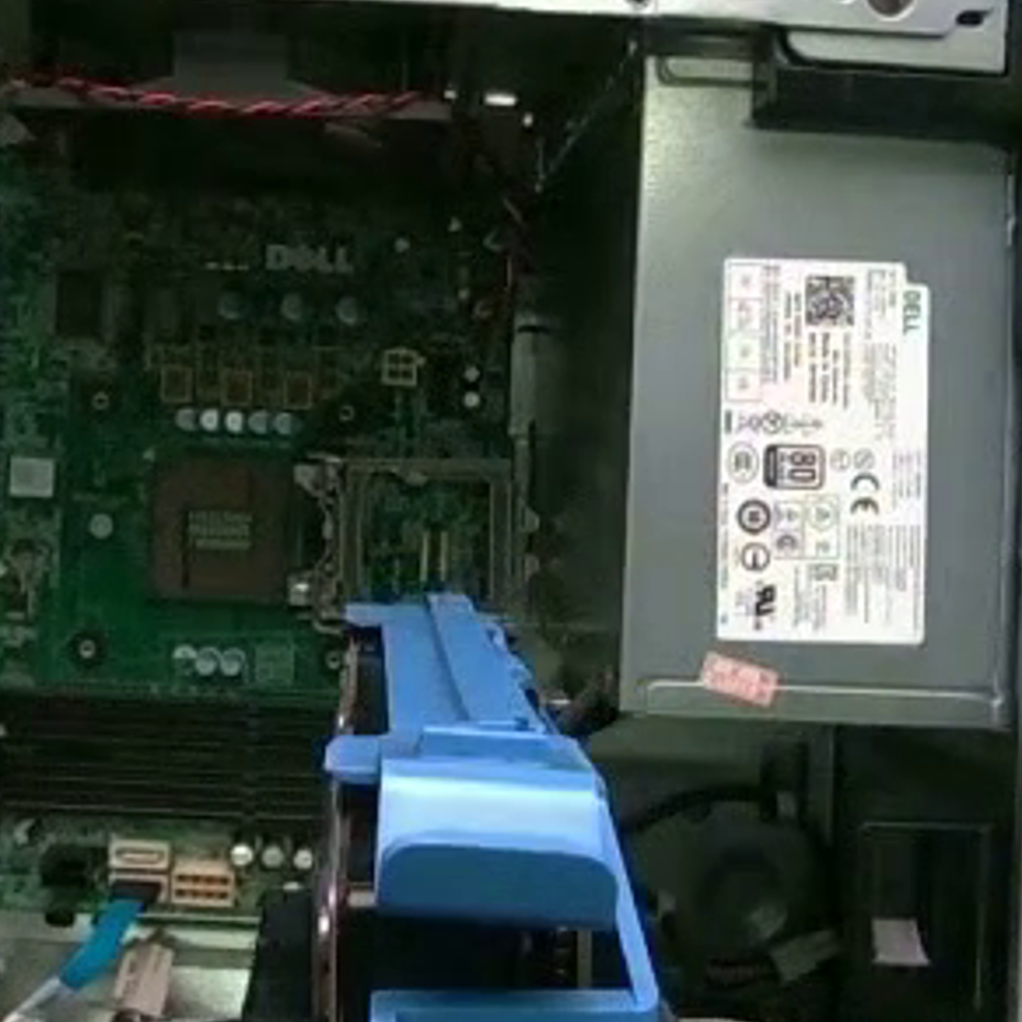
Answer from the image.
- the square chip seen at (215, 505) depth from viewpoint: 41.8 centimetres
- the square chip seen at (215, 505) width (real): 4.0 centimetres
